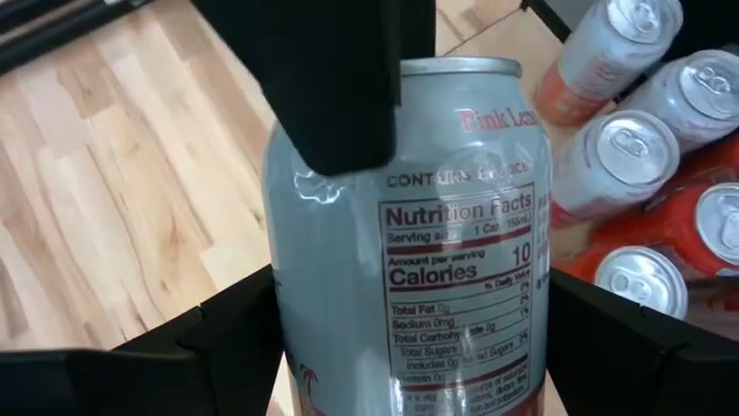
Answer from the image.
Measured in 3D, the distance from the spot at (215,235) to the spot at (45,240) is 191 mm.
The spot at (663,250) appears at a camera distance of 243 mm.
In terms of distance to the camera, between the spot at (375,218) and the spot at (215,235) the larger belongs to the spot at (215,235).
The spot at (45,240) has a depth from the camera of 414 mm.
